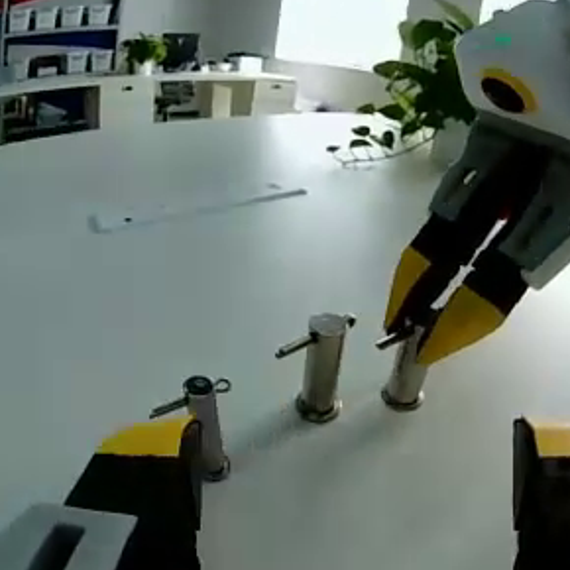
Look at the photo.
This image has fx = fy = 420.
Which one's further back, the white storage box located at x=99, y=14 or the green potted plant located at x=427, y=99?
The white storage box.
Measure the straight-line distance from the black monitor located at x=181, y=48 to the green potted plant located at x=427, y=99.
338.2 centimetres.
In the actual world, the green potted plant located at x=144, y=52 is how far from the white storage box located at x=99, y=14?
201.7 centimetres.
